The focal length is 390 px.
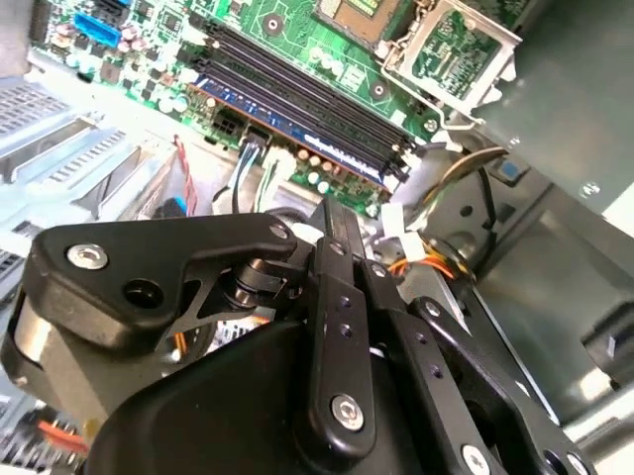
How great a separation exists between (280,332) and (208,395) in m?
0.024

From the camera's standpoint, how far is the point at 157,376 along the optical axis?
6.7 centimetres

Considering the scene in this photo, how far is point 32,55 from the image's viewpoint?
0.781 ft

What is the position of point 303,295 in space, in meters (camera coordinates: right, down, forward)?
(-0.003, 0.016, 0.105)

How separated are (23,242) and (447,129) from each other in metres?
0.224

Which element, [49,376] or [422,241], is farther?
[422,241]

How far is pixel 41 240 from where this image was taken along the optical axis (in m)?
0.066

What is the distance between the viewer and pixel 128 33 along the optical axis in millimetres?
219

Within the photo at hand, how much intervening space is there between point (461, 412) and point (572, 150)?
0.142 meters

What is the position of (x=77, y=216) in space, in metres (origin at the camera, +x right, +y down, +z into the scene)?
(-0.102, -0.009, 0.167)

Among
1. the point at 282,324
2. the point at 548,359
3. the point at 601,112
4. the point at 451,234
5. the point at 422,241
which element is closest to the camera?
the point at 282,324

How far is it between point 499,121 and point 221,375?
0.714ft

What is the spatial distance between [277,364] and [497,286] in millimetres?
282

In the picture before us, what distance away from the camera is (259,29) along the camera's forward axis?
0.754ft

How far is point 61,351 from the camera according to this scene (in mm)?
64

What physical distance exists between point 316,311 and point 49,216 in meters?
0.133

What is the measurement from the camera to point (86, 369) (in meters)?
0.061

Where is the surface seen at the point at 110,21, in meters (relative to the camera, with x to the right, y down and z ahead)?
(-0.118, -0.124, 0.223)

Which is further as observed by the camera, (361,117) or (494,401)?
(361,117)

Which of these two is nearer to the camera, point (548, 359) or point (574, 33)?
point (574, 33)

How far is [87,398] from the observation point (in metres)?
0.060

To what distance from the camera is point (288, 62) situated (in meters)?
0.236

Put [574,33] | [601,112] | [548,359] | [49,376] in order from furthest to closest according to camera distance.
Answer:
[548,359] > [574,33] > [601,112] > [49,376]
